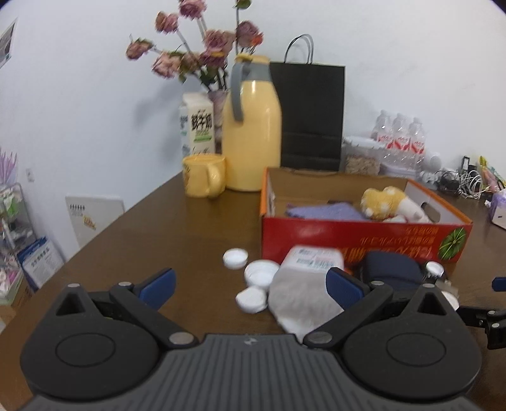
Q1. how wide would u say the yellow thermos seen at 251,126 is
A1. approx. 5.3 inches

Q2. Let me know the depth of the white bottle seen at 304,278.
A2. approx. 7.6 inches

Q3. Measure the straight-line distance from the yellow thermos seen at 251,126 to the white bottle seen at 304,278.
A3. approx. 14.8 inches

